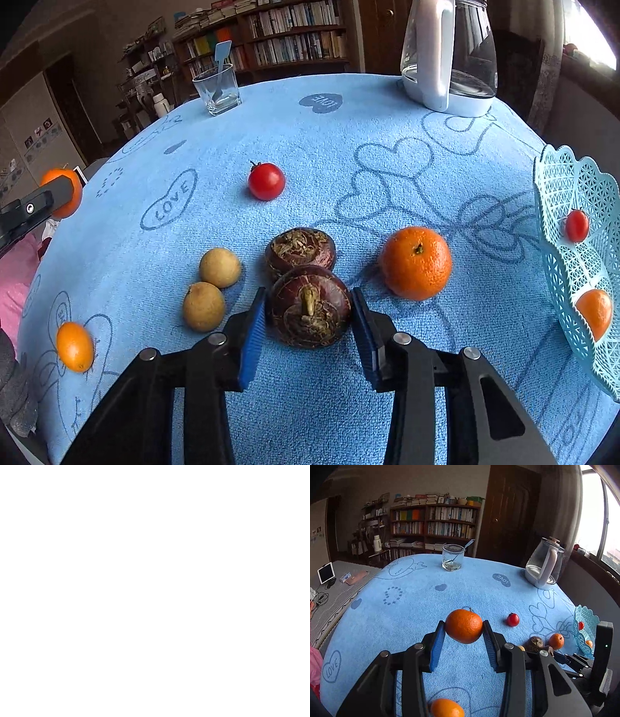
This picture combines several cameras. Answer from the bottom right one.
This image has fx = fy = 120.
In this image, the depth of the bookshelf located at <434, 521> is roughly 160.9 cm.
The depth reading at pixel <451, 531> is 166.6 cm.
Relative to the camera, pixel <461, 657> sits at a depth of 17.8 cm.
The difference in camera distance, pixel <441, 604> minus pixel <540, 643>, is 7.6 cm.
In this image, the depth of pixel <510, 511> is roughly 143.2 cm.
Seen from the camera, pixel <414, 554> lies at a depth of 198.5 cm.
